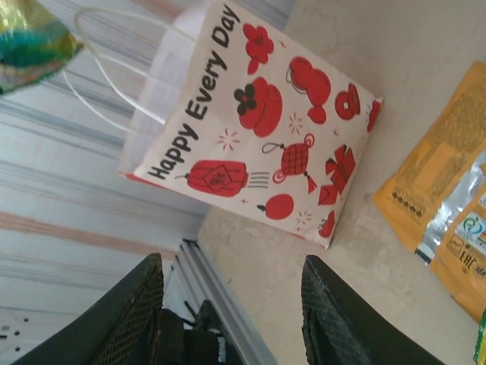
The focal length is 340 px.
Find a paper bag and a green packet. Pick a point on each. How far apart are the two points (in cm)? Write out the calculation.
Paper bag: at (262, 139), depth ≈ 32.2 cm
Green packet: at (15, 44), depth ≈ 21.6 cm
Difference in the image plane ≈ 17.9 cm
Depth difference = 32.2 - 21.6 = 10.6 cm
Total distance = √(difference in the image plane² + depth difference²) = √(17.9² + 10.6²) = 20.8 cm
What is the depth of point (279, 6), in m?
0.77
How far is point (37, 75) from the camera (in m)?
0.24
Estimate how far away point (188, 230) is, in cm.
83.9
